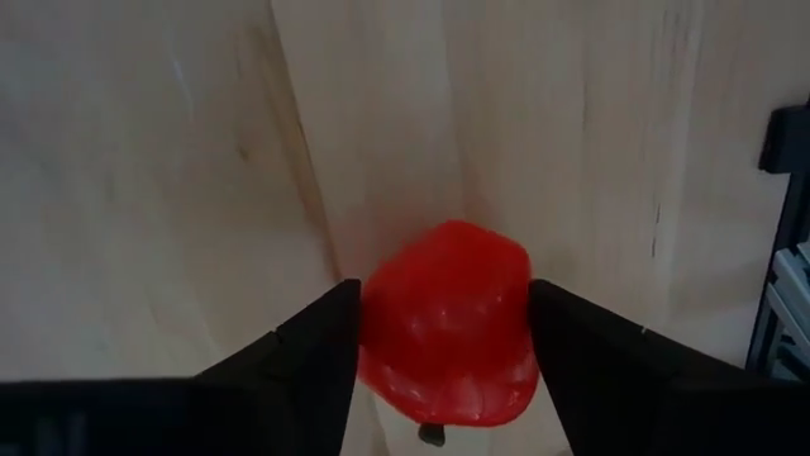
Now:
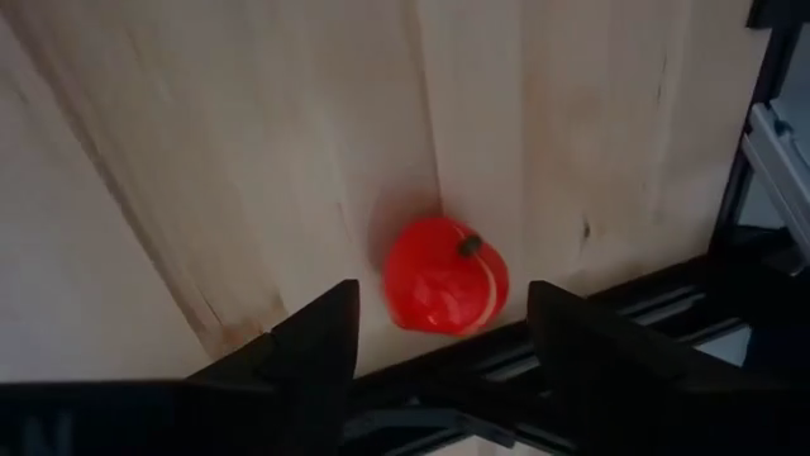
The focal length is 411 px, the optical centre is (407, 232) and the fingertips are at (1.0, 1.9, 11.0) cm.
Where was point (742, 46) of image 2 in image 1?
[755, 188]
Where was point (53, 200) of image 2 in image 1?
out of view
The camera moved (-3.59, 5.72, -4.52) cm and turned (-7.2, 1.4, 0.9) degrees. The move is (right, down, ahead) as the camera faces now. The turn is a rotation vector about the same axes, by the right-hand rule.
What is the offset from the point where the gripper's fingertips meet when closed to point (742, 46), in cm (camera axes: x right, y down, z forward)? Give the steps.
Same point in image 1: (755, 188)
Lens distortion: small
Corrected for the turn = (755, 188) rotated by (7.2, -1.4, -0.9) degrees = (744, 131)
Shift in y = 131 - 46 = 85 px
Pixels from centre = 131 - 232 = -101 px
Depth = (focal length * move down - pixels from centre * move ahead) / shift = (411 * 5.72 - (-101) * (-4.52)) / 85 = (2350.92 - 456.52) / 85 = 1894.4 / 85 = 22.3 cm
Right of the camera: about 18.4 cm
Down from the camera: about -10.2 cm
Offset = (right, down, depth) - fingertips = (18.4, -10.2, 22.3) - (1.0, 1.9, 11.0) = (17.4, -12.1, 11.3) cm
Would the fingertips close on that exact spot? no
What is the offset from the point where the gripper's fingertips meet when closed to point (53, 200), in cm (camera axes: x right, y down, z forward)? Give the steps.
Same point in image 1: out of view, so can't triangulate
Depth: about 15.7 cm
Right of the camera: about -13.7 cm
Down from the camera: about -1.2 cm
Offset = (right, down, depth) - fingertips = (-13.7, -1.2, 15.7) - (1.0, 1.9, 11.0) = (-14.7, -3.1, 4.7) cm
Would the fingertips close on that exact spot? no
